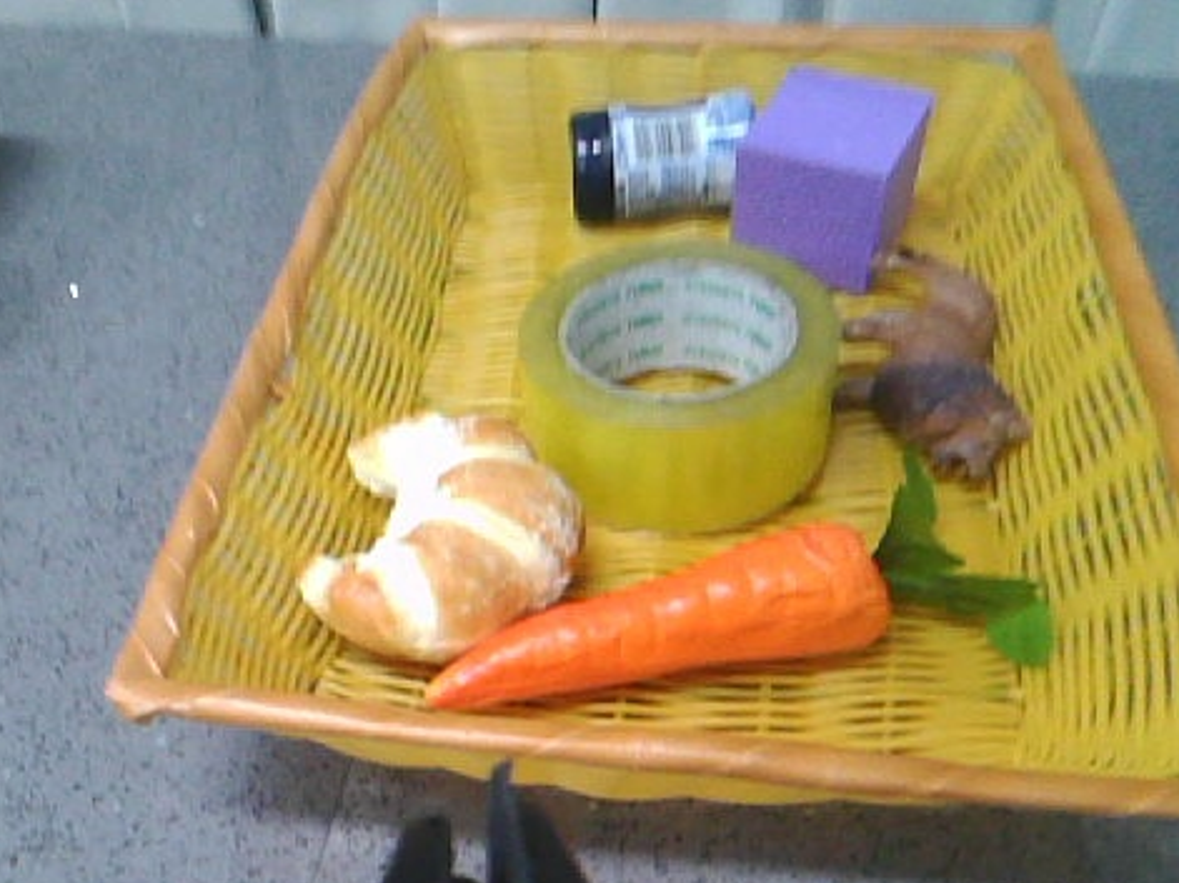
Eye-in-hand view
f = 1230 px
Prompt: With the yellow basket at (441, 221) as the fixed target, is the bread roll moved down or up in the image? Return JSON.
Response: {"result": "up"}

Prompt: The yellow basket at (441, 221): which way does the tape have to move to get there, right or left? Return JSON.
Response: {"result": "left"}

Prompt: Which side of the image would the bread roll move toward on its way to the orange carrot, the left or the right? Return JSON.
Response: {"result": "right"}

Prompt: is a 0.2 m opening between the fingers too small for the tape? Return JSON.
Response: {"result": false}

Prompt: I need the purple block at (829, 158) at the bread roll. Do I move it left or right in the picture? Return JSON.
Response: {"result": "left"}

